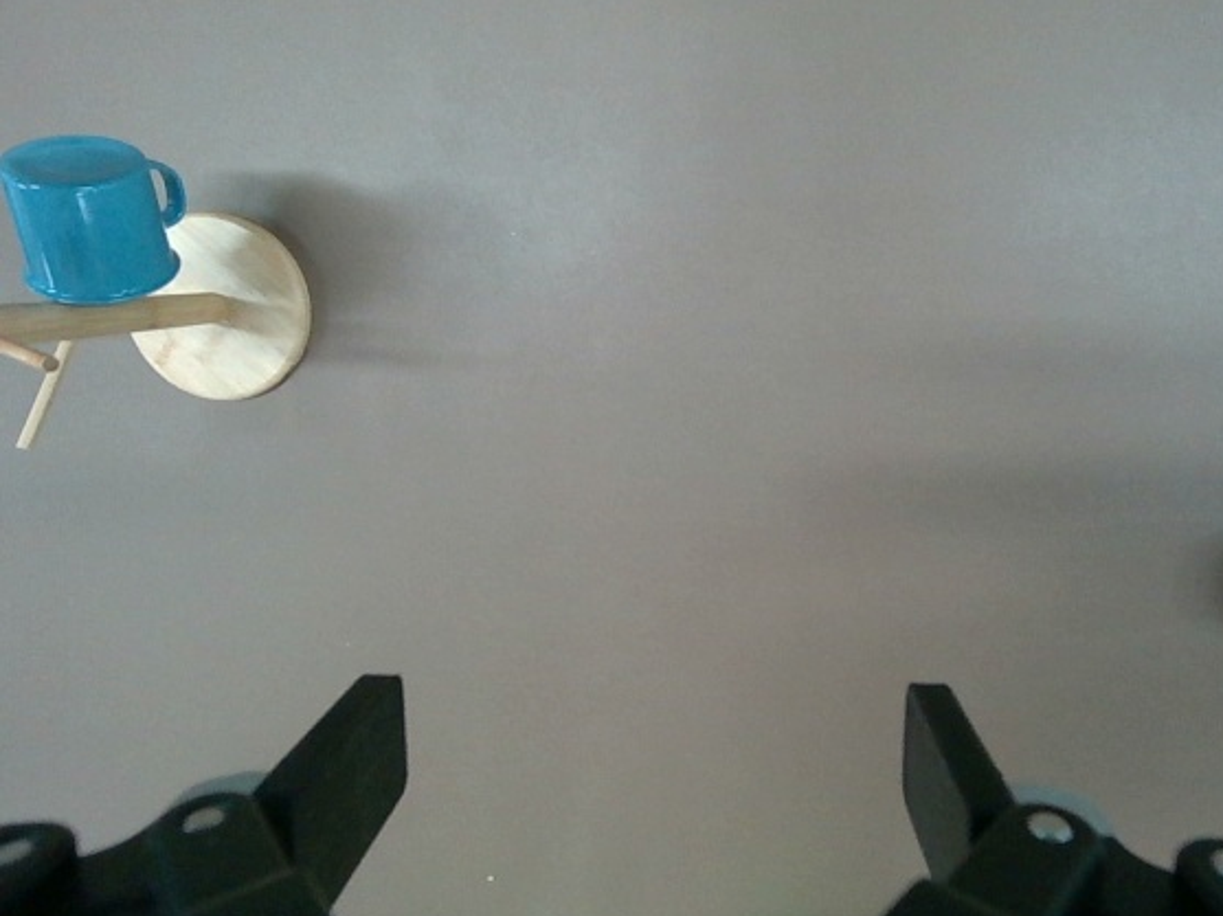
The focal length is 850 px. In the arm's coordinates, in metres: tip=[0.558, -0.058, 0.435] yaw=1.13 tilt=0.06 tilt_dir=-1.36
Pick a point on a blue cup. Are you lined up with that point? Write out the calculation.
Blue cup: pixel (80, 192)
Going straight down, the gripper lands at: (724, 420)
Gap right in the image ~ -0.324 m
Gap up in the image ~ 0.145 m
Image right, in the arm's axes = (cos(yaw), sin(yaw)) = (cos(1.13), sin(1.13)) = (0.427, 0.904)
Image up, in the arm's axes = (-sin(yaw), cos(yaw)) = (-0.904, 0.427)
Move = gap right * image right + gap up * image up = -0.324 * (0.427, 0.904) + 0.145 * (-0.904, 0.427) = (-0.269, -0.231) m
Target = tip + move = (0.558, -0.058) + (-0.269, -0.231) = (0.289, -0.289) m
Distance to move = sqrt((-0.269)**2 + (-0.231)**2) = 0.355 m
Lined up (within 0.02 m)? 0.355 >= 0.02, so no
